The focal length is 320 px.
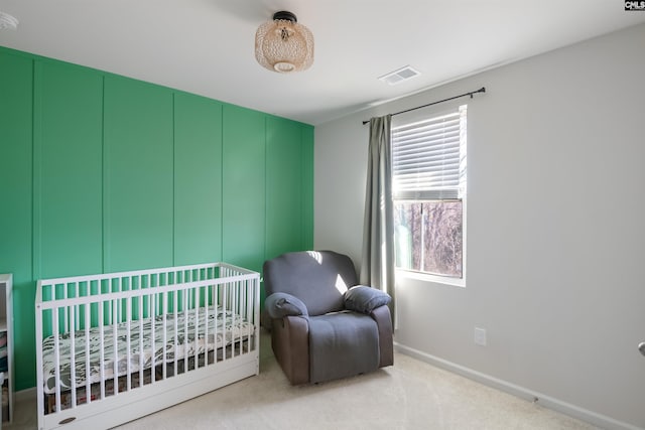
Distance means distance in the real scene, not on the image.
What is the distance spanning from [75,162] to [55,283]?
0.91m

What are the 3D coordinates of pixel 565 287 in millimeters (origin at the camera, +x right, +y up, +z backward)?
(1624, -484, -2127)

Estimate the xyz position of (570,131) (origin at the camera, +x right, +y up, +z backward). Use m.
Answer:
(1.63, 0.55, -2.10)

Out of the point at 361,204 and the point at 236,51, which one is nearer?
the point at 236,51

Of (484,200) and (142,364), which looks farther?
(484,200)

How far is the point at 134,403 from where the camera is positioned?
203 cm

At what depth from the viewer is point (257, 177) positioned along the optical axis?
11.8ft

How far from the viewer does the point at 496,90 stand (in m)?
2.45

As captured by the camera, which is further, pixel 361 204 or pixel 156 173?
pixel 361 204

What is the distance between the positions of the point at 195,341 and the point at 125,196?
134 centimetres

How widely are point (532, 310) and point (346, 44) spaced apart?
2.26 metres

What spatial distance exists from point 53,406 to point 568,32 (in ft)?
12.3

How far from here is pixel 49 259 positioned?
7.69 ft

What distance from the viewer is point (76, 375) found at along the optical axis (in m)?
1.88

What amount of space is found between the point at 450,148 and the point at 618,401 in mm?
2012

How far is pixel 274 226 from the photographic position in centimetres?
377

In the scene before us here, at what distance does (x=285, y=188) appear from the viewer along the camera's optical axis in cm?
388

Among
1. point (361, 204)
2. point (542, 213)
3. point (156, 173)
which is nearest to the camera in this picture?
point (542, 213)

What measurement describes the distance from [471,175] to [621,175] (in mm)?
900

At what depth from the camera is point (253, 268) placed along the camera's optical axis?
3582mm

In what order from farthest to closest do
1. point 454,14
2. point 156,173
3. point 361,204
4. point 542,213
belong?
point 361,204, point 156,173, point 542,213, point 454,14

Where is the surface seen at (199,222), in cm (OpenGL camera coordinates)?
(-121, -7, -312)

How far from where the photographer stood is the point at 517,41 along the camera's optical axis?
2.07 meters
